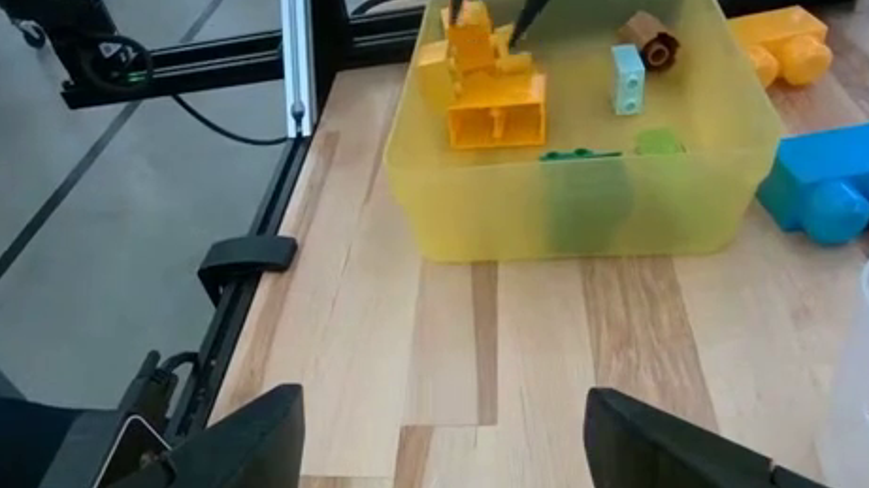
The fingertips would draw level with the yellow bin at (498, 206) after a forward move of 21 centimetres.
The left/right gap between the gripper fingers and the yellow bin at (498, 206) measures 4 centimetres to the right.
